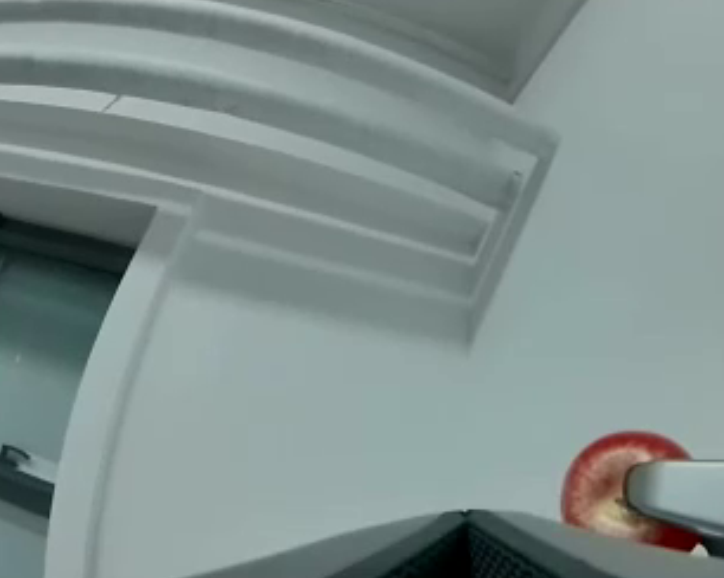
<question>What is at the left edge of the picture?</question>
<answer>A window</answer>
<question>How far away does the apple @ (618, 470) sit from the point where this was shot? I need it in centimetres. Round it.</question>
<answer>13 cm</answer>
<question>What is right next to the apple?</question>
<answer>A grey gripper finger is right next to the apple.</answer>
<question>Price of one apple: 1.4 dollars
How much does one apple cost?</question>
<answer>1.4 dollars</answer>
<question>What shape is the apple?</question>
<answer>Round</answer>
